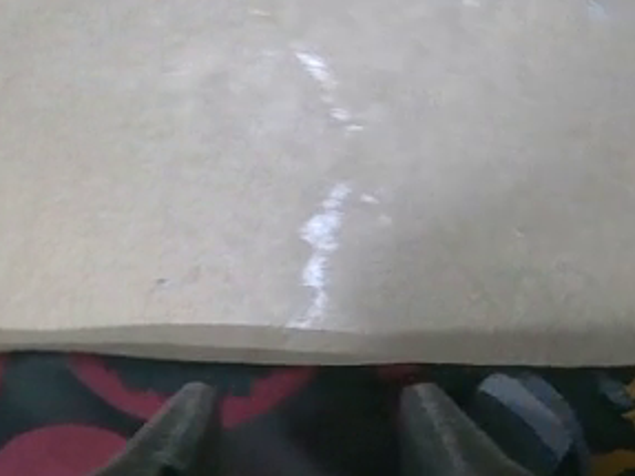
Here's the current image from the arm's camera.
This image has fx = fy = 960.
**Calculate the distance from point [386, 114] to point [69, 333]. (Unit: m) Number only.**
0.085

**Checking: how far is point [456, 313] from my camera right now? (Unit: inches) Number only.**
6.1

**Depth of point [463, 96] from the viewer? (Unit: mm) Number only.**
148

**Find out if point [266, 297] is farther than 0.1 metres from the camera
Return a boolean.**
True

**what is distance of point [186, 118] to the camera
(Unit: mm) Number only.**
173

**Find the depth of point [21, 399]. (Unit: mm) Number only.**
196

